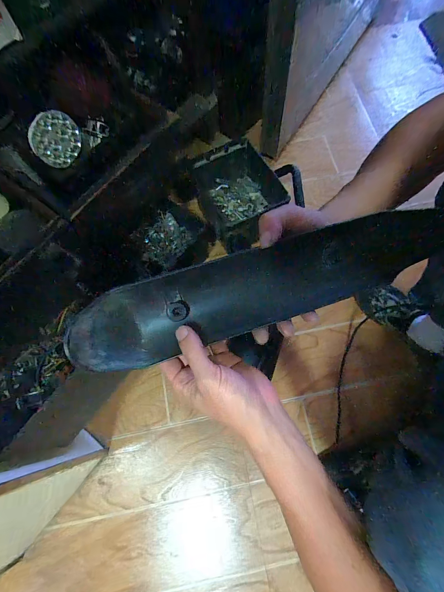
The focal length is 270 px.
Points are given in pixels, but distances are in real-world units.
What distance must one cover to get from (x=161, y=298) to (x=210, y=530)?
19.94 inches

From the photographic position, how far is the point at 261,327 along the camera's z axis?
0.946 feet

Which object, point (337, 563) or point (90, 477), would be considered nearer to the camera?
point (337, 563)

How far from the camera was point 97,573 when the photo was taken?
1.587 ft

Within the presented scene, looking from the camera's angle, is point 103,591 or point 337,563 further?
point 103,591

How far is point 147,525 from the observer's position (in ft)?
1.676

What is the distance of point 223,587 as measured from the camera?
45.9cm

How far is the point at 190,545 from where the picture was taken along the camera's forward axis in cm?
48.8

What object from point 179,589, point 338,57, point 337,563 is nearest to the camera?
point 337,563

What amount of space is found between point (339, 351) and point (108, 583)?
0.664 metres

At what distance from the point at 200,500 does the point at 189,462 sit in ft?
0.241

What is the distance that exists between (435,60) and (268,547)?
1.449 meters

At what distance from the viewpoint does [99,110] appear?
57.7 cm

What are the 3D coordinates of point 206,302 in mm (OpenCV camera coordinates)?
(-15, 11, 297)

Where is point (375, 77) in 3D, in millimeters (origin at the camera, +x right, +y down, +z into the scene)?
(488, -674, 919)

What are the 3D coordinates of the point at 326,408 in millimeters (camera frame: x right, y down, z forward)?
(240, 262, 582)

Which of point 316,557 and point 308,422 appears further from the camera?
point 308,422

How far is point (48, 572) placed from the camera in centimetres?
49.1

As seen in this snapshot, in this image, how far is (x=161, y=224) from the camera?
0.685 meters

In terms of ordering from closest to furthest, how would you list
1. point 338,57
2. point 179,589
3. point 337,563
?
1. point 337,563
2. point 179,589
3. point 338,57

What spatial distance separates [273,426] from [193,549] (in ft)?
1.498

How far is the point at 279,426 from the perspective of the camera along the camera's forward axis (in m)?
0.249

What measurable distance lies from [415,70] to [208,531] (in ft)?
4.589
